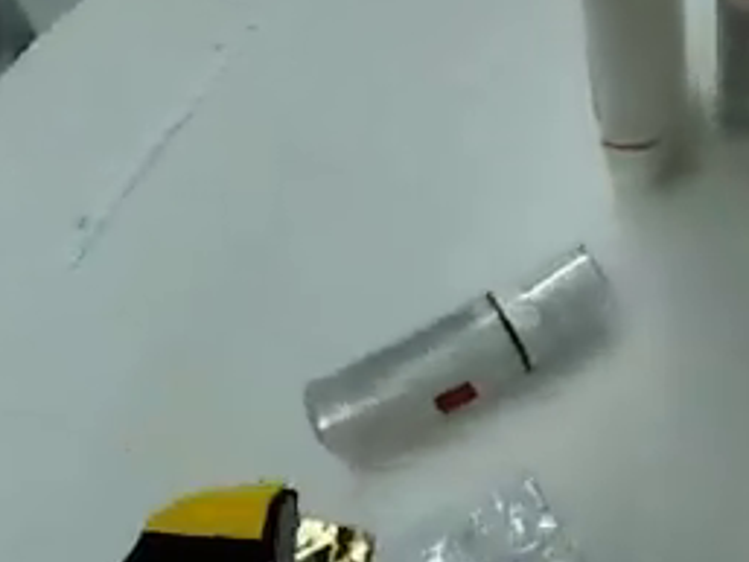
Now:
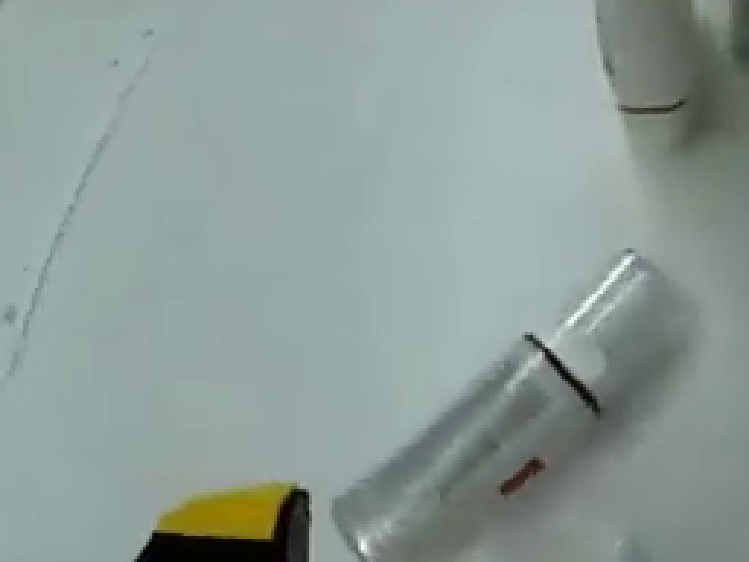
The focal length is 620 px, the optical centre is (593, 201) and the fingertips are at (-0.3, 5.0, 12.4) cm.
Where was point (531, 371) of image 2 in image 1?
[486, 325]
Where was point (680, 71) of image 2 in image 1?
[653, 118]
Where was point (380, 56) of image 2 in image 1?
[435, 80]
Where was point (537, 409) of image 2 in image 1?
[482, 352]
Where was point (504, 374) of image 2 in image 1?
[463, 319]
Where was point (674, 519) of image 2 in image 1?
[573, 467]
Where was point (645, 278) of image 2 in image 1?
[584, 265]
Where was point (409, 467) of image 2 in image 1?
[373, 370]
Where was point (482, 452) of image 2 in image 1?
[431, 374]
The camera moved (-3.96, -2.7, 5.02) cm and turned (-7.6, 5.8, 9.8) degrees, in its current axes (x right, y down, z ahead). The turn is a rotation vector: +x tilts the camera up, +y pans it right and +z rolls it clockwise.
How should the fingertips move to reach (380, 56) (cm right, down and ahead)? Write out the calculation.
In image 1: (435, 80)
Lens distortion: too large to triangulate
Depth by eye ≈ 29.8 cm
Right of the camera ≈ -10.9 cm
Down from the camera ≈ -7.4 cm
From the fingertips = (right, down, depth) − fingertips = (-10.9, -7.4, 29.8) − (-0.3, 5.0, 12.4) = (-10.6, -12.4, 17.4) cm
Between the fingers? no
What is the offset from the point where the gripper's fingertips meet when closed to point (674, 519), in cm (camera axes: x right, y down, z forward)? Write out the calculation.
In image 1: (573, 467)
Lens distortion: too large to triangulate
Depth by eye ≈ 16.5 cm
Right of the camera ≈ 2.4 cm
Down from the camera ≈ 9.4 cm
From the fingertips = (right, down, depth) − fingertips = (2.4, 9.4, 16.5) − (-0.3, 5.0, 12.4) = (2.7, 4.4, 4.1) cm
Between the fingers? no
